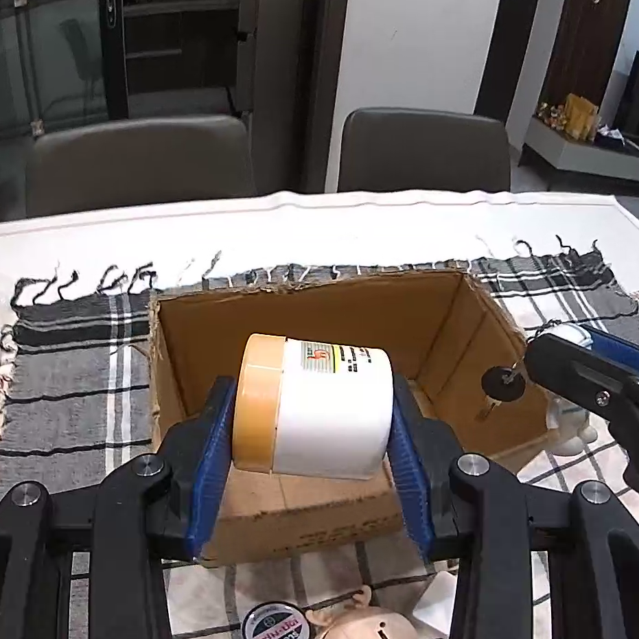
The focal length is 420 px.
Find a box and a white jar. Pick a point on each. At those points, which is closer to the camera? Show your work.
Box: pixel (493, 322), depth ≈ 28.5 cm
White jar: pixel (321, 408), depth ≈ 10.0 cm
Comparison: 10.0 < 28.5
Closer to the camera: white jar
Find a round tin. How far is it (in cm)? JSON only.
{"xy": [274, 629], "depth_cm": 21.6}
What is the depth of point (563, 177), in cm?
237.6
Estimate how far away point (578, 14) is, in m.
1.911
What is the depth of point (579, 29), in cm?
198.5
